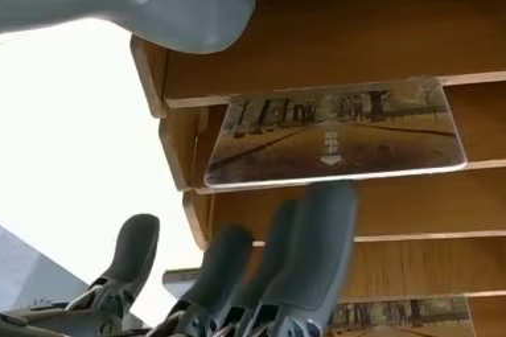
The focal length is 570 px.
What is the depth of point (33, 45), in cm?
26.2
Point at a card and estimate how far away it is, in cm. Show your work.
Pixel: (296, 138)
Opposite edges: (216, 144), (453, 123)
Size in pixels = √((453 − 216)² + (144 − 123)²) = 238 px
Actual size ≈ 5.3 cm
Distance = focal length × actual size ÷ size in pixels = 570 × 5.3 ÷ 238 = 12.7 cm
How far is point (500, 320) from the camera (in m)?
0.203
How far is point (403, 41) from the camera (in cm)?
14.4
